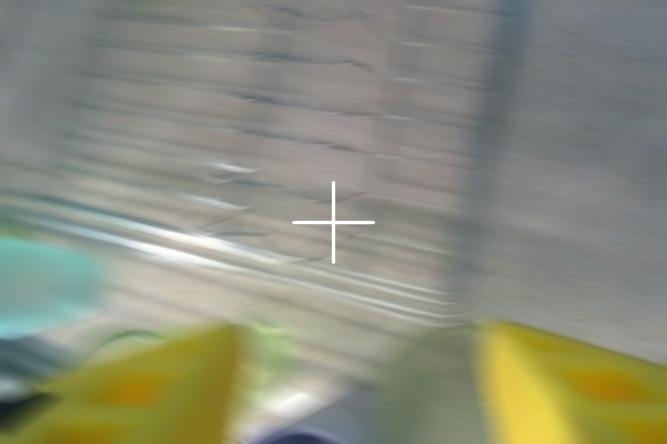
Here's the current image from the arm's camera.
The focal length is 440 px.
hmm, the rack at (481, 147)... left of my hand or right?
Right
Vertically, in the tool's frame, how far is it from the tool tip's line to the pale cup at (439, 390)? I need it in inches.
4 in down
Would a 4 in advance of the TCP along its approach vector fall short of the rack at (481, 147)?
Yes
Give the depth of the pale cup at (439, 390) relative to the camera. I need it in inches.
~8 in
